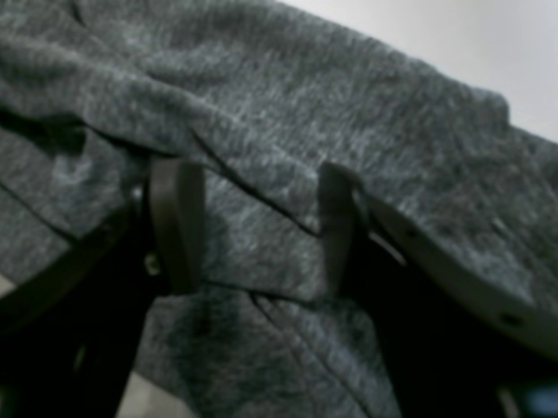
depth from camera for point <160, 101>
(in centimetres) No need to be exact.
11 cm.
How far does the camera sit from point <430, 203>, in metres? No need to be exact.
It's roughly 0.11 m from the lens.
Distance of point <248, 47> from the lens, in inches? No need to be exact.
Roughly 5 in from the viewpoint.
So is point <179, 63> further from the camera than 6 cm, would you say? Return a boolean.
True
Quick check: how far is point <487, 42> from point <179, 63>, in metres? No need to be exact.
Best guess: 0.13 m.
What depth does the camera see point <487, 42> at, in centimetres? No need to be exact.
It's about 14 cm away.
